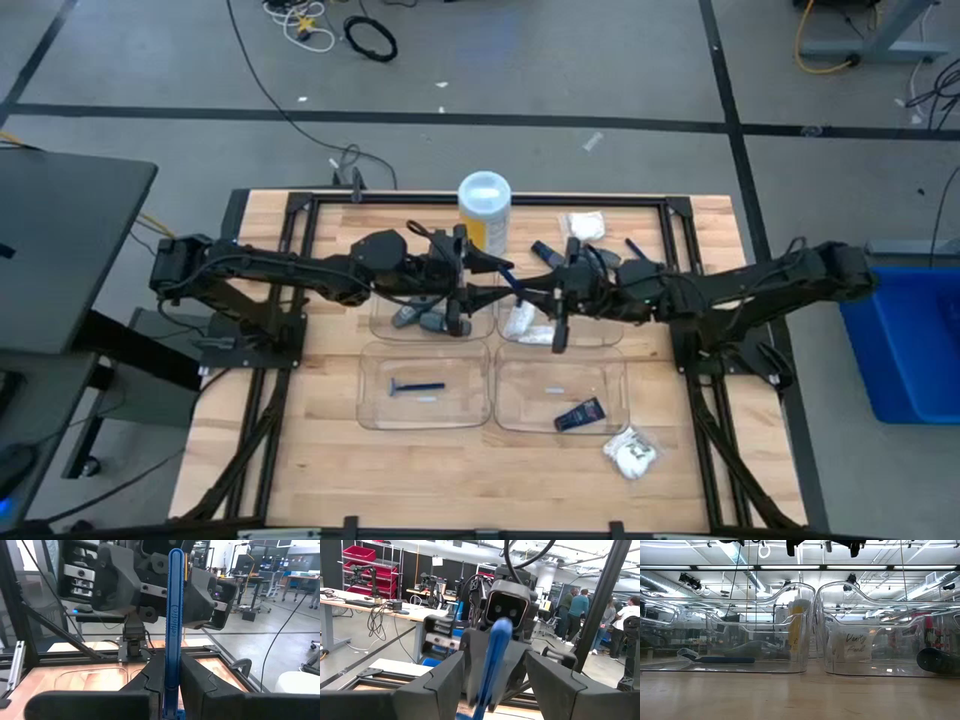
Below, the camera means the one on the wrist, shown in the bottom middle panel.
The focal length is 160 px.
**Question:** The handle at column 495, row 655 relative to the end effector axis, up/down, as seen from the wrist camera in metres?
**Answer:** up by 0.013 metres

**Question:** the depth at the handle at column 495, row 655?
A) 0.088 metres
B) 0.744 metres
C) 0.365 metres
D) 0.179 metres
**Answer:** A

